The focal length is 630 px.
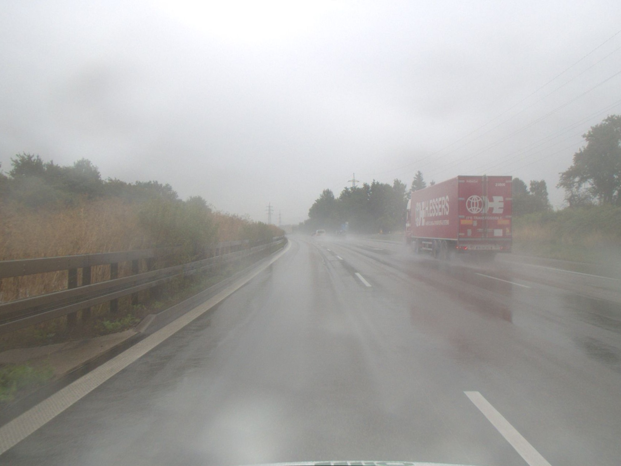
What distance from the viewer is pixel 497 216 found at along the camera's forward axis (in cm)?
2834

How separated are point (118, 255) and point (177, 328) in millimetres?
1689

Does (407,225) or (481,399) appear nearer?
(481,399)

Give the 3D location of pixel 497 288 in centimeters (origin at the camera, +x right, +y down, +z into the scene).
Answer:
(852, 242, 2832)

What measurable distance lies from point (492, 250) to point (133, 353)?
906 inches

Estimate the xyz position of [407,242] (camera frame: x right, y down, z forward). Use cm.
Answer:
(448, 44, 2880)

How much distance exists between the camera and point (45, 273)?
30.9 ft

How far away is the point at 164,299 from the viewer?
45.4 ft

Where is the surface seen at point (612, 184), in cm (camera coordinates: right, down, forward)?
(3703, -564, 7562)

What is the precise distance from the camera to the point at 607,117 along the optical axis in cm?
7624

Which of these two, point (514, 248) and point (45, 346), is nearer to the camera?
point (45, 346)

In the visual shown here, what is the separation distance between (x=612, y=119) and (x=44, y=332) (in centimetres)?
7934

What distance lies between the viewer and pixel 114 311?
444 inches

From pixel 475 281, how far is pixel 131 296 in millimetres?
19014

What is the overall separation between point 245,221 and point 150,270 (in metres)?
23.5

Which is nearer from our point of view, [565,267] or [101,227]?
[101,227]

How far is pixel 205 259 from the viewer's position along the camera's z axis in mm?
17902

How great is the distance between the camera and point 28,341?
8836 mm

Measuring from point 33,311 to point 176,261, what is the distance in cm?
728

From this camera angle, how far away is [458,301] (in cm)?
2838

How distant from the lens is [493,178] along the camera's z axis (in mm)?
28371

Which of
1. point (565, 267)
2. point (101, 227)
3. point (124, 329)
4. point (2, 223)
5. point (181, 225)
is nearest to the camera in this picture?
point (2, 223)

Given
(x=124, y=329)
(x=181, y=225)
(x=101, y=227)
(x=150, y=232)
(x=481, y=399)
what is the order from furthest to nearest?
(x=181, y=225) > (x=150, y=232) > (x=101, y=227) > (x=124, y=329) > (x=481, y=399)
